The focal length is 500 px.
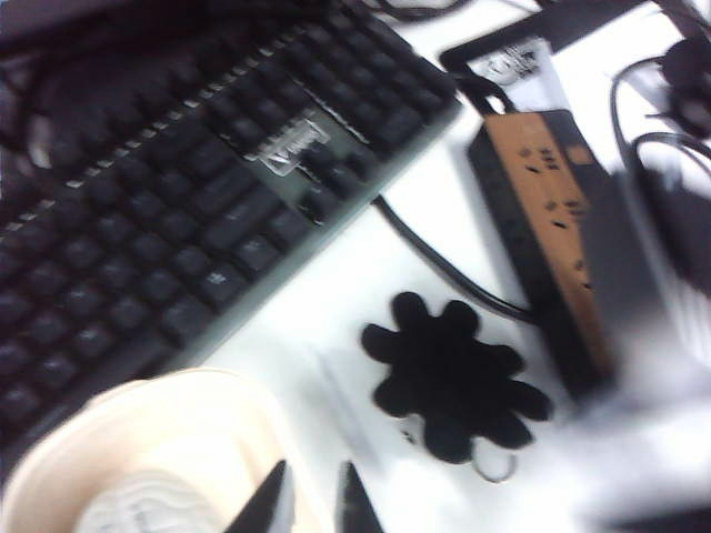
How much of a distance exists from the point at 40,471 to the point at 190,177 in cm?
15.2

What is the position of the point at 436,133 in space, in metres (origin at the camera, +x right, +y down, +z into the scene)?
(0.046, -0.088, 0.330)

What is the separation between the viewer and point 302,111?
309 mm

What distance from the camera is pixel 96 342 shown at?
0.767 feet

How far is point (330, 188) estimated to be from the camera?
0.292 m

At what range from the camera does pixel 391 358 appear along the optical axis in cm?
24.1

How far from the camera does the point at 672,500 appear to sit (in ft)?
0.585

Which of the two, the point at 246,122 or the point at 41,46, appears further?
the point at 41,46

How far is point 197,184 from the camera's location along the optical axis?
27.1cm

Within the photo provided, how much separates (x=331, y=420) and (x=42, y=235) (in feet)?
0.561

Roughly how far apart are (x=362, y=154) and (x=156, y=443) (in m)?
0.190

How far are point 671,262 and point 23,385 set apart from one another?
253 millimetres

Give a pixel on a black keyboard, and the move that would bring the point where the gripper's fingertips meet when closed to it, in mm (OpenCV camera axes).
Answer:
(167,222), offset (-93, -61, 166)

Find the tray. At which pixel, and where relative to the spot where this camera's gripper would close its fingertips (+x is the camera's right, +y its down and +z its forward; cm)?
(100, 432), offset (-10.4, 3.3, 12.3)

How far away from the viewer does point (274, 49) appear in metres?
0.316

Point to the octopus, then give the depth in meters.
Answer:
[451, 376], 0.240 meters

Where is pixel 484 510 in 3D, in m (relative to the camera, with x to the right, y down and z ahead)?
(0.062, 0.126, 0.263)

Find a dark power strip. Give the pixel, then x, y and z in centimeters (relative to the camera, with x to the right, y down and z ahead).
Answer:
(554, 222), at (11.5, -2.8, 30.8)

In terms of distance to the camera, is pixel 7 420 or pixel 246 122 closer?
pixel 7 420

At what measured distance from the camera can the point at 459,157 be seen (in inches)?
14.28

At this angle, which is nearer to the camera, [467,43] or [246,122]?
[246,122]
